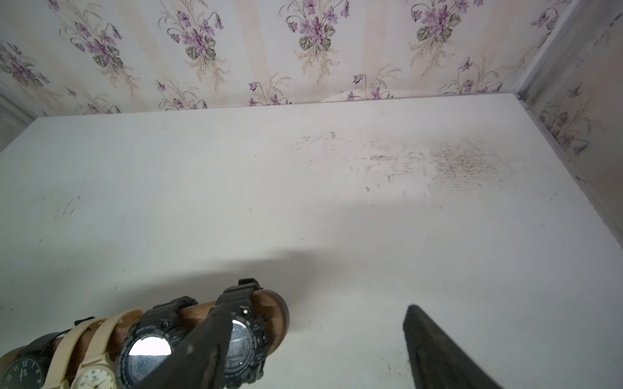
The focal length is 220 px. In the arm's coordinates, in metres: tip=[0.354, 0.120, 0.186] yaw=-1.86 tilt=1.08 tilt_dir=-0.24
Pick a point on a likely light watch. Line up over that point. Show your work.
Likely light watch: pixel (96, 369)
Where the gripper would land: (331, 342)
Error right in the picture ≈ -0.181 m
Error up in the picture ≈ -0.020 m
Picture right, in the arm's axes = (cos(yaw), sin(yaw)) = (cos(-1.86), sin(-1.86)) = (-0.285, -0.958)
Picture up, in the arm's axes = (-sin(yaw), cos(yaw)) = (0.958, -0.285)
Move = error right · picture right + error up · picture up = -0.181 · (-0.285, -0.958) + (-0.020) · (0.958, -0.285) = (0.032, 0.179) m
New position = tip + move = (0.354, 0.120) + (0.032, 0.179) = (0.386, 0.299) m
Distance to move = √(0.032² + 0.179²) = 0.182 m
Lined up to begin with (within 0.02 m)? 0.182 ≥ 0.02, so no
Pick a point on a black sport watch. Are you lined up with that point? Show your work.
Black sport watch: pixel (156, 334)
Where the gripper would land: (331, 342)
Error right in the picture ≈ -0.134 m
Error up in the picture ≈ 0.001 m
Picture right, in the arm's axes = (cos(yaw), sin(yaw)) = (cos(-1.86), sin(-1.86)) = (-0.285, -0.958)
Picture up, in the arm's axes = (-sin(yaw), cos(yaw)) = (0.958, -0.285)
Move = error right · picture right + error up · picture up = -0.134 · (-0.285, -0.958) + 0.001 · (0.958, -0.285) = (0.039, 0.128) m
New position = tip + move = (0.354, 0.120) + (0.039, 0.128) = (0.393, 0.248) m
Distance to move = √(0.039² + 0.128²) = 0.134 m
Lined up (within 0.02 m)? 0.134 ≥ 0.02, so no
